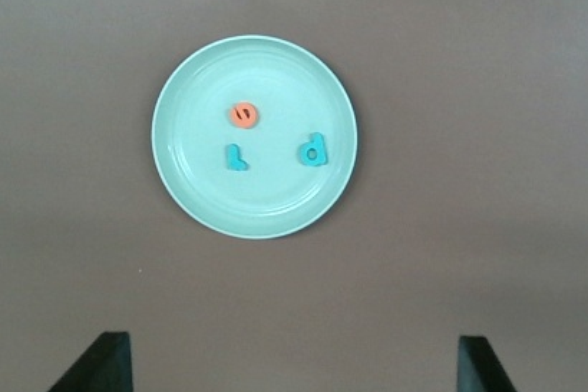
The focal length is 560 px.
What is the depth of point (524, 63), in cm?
54.7
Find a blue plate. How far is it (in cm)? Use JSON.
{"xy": [257, 180], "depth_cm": 56.4}
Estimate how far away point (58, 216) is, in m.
0.577
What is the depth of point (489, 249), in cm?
57.4
